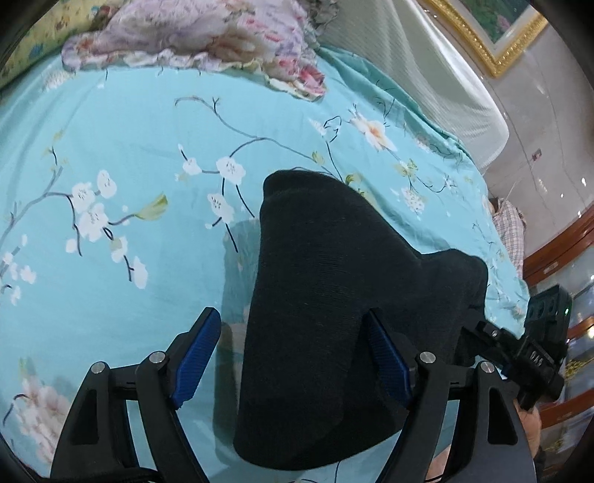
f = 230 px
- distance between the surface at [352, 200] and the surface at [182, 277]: 111mm
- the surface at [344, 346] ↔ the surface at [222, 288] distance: 81mm
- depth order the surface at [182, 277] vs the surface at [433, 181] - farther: The surface at [433, 181]
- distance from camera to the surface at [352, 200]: 125mm
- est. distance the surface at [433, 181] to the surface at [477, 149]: 545mm
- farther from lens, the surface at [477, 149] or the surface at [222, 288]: The surface at [477, 149]
